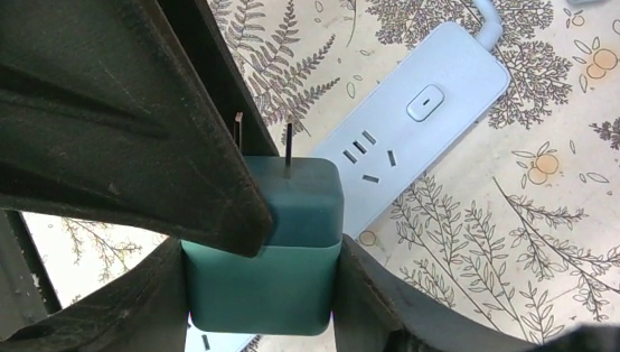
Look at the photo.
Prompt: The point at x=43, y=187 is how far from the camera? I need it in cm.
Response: 9.8

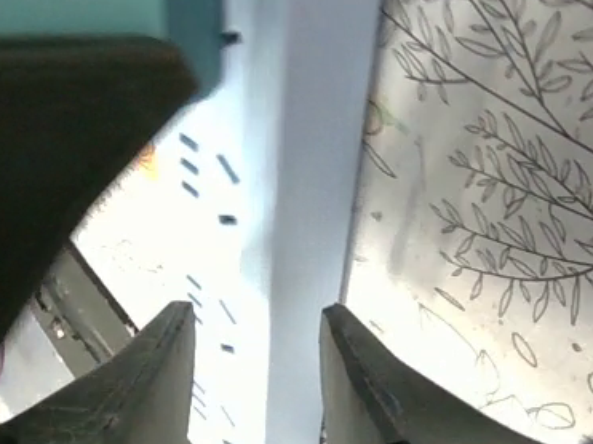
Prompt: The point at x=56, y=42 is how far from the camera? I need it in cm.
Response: 10.2

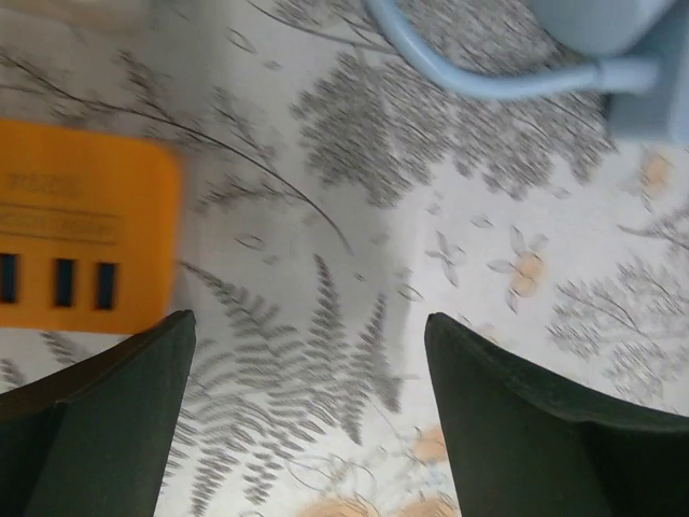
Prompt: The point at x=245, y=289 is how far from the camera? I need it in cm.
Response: 15.1

